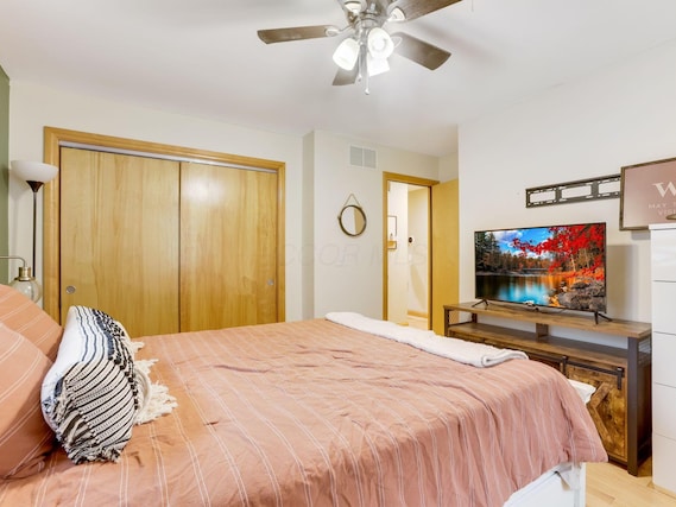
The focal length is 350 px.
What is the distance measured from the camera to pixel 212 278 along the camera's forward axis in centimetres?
331

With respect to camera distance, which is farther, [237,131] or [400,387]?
[237,131]

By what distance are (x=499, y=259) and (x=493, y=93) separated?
1277 millimetres

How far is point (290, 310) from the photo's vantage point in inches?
144

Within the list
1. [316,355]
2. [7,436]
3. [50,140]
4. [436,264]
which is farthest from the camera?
[436,264]

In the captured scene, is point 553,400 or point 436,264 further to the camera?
point 436,264

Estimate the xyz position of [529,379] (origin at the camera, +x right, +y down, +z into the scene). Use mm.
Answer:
(716, 471, 1287)

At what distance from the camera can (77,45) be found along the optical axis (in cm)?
213

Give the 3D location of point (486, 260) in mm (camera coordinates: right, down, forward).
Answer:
(1203, 59, 2797)

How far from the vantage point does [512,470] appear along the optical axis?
3.71 feet

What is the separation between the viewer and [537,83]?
8.17ft

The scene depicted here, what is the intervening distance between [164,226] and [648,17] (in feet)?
11.7

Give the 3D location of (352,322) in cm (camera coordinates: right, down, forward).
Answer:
(10, 45, 228)

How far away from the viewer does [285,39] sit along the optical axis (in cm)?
169

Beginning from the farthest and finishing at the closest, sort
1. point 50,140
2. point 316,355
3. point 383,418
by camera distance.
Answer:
point 50,140 > point 316,355 > point 383,418

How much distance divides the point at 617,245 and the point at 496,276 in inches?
31.3

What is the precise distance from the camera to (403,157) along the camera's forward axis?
163 inches

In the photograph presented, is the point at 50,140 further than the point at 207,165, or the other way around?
the point at 207,165

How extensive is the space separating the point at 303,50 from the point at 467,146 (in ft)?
5.92

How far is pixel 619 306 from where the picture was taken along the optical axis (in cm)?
223

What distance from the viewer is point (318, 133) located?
3.53 meters

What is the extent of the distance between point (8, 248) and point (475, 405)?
316cm

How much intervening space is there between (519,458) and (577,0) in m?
2.06
